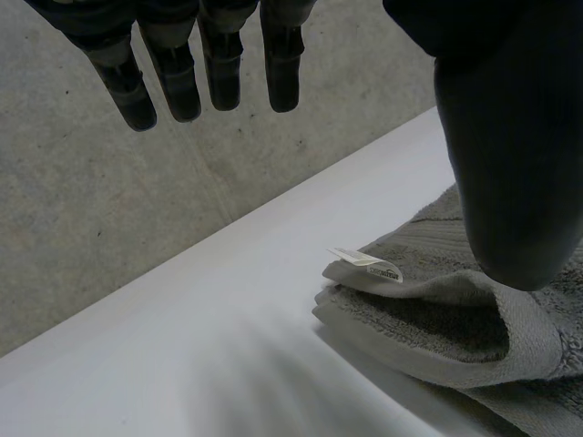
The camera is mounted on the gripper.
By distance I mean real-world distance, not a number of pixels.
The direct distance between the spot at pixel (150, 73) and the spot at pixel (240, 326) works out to 45.2 cm.
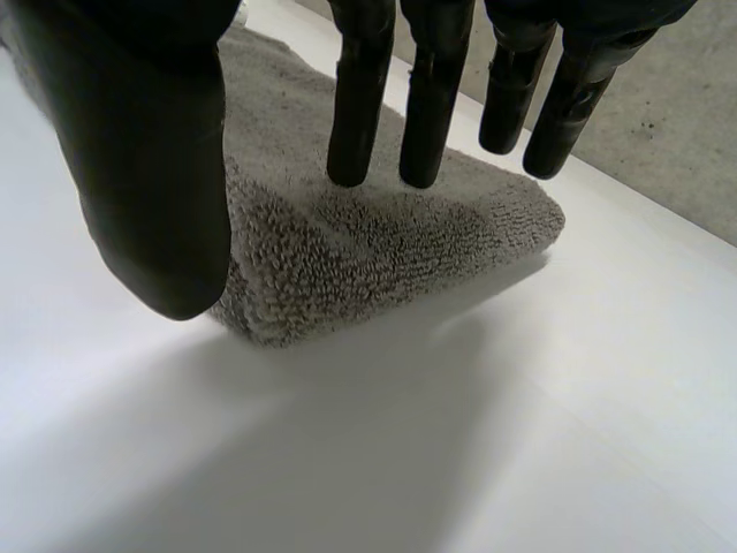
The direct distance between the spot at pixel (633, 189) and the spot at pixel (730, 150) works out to 10.7 cm.
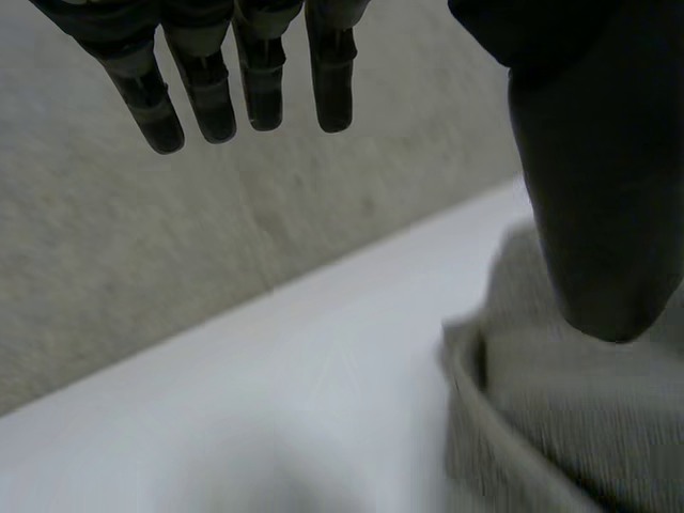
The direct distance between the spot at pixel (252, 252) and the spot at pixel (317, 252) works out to 11.1 cm.
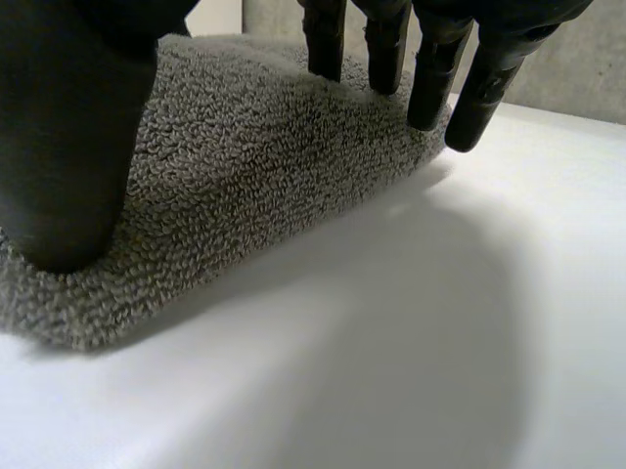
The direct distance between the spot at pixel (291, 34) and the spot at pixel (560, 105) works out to 51.0 cm.
